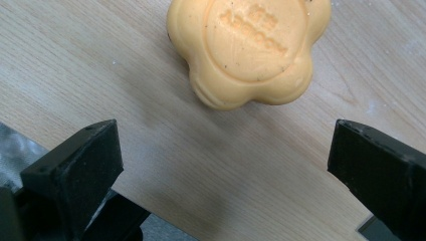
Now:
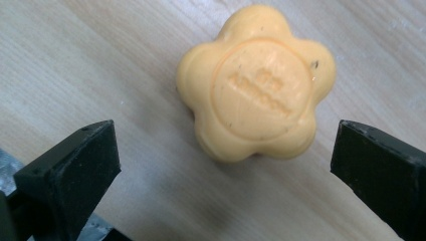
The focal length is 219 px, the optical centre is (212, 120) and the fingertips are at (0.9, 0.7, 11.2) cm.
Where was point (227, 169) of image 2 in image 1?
[225, 125]
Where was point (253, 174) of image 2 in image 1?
[252, 129]
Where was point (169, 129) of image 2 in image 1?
[164, 87]
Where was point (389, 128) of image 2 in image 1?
[385, 75]
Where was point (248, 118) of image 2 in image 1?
[244, 58]
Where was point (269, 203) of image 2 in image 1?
[269, 158]
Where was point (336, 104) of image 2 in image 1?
[332, 54]
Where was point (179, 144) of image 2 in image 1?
[175, 102]
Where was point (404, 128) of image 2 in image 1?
[401, 75]
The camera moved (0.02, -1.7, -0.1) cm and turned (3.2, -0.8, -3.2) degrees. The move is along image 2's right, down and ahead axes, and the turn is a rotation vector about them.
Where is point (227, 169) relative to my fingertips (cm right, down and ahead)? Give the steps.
Match in image 1: (225, 125)
Lens distortion: small
Corrected for the turn = (225, 125) rotated by (-3.2, 0.8, 3.2) degrees = (227, 138)
Disparity in y = 138 − 169 = -31 px
Pixels from centre = 138 − 120 = 18 px
Depth = (focal length × move down − pixels from centre × move ahead) ÷ disparity = (219 × (-1.7) − 18 × (-0.1)) ÷ (-31) = (-372.3 − (-1.8)) ÷ (-31) = -370.5 ÷ (-31) = 12.0 cm
Right of the camera = (x − centre x) × depth ÷ focal length = (227 − 212) × 12.0 ÷ 219 = 0.8 cm
Down from the camera = (y − centre y) × depth ÷ focal length = (169 − 120) × 12.0 ÷ 219 = 2.7 cm
Offset = (right, down, depth) − fingertips = (0.8, 2.7, 12.0) − (0.9, 0.7, 11.2) = (-0.1, 2.0, 0.8) cm
If I closed now, would that point be between the fingertips? no
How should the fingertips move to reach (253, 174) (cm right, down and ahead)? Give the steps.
Match in image 1: (252, 129)
Lens distortion: small
Corrected for the turn = (252, 129) rotated by (-3.2, 0.8, 3.2) degrees = (254, 144)
Disparity in y = 144 − 174 = -30 px
Pixels from centre = 144 − 120 = 24 px
Depth = (focal length × move down − pixels from centre × move ahead) ÷ disparity = (219 × (-1.7) − 24 × (-0.1)) ÷ (-30) = (-372.3 − (-2.4)) ÷ (-30) = -369.9 ÷ (-30) = 12.3 cm
Right of the camera = (x − centre x) × depth ÷ focal length = (253 − 212) × 12.3 ÷ 219 = 2.3 cm
Down from the camera = (y − centre y) × depth ÷ focal length = (174 − 120) × 12.3 ÷ 219 = 3.0 cm
Offset = (right, down, depth) − fingertips = (2.3, 3.0, 12.3) − (0.9, 0.7, 11.2) = (1.4, 2.3, 1.1) cm
If I closed now, would that point be between the fingertips? no
